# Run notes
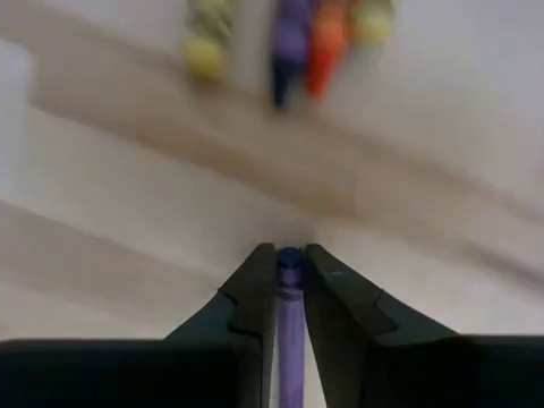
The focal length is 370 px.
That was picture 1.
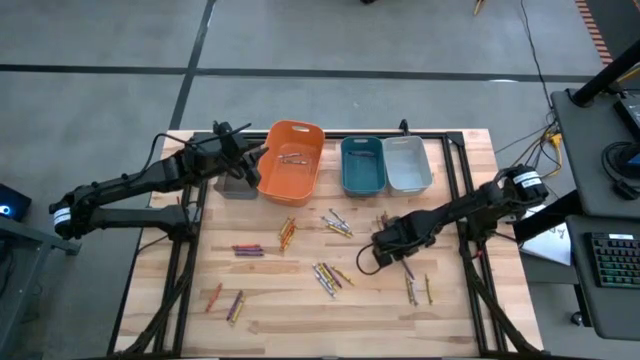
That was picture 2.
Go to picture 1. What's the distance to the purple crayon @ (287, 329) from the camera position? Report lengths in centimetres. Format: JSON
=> {"result_cm": 11.5}
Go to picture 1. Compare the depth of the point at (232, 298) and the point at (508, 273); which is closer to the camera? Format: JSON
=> {"result": "point at (232, 298)"}
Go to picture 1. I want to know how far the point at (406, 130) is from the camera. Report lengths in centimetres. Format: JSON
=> {"result_cm": 9.8}
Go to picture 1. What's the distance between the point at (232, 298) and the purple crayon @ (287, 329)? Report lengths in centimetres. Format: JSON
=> {"result_cm": 5.0}
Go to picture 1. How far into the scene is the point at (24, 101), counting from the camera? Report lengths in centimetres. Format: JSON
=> {"result_cm": 9.3}
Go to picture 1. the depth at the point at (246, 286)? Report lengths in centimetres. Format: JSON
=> {"result_cm": 7.7}
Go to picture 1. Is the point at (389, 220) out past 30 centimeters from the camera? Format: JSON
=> {"result": false}
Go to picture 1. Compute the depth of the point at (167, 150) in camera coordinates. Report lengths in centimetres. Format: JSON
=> {"result_cm": 9.9}
